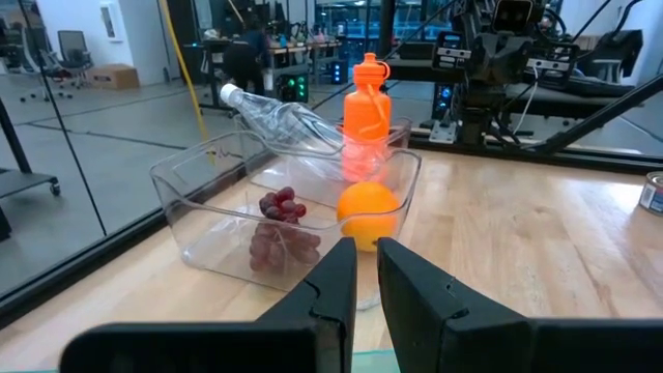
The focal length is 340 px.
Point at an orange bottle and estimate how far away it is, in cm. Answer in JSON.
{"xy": [367, 105], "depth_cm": 49.7}
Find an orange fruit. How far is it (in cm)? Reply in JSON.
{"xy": [367, 198], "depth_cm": 35.7}
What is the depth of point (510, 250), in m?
0.399
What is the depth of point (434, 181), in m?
0.580
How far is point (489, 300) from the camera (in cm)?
6.4
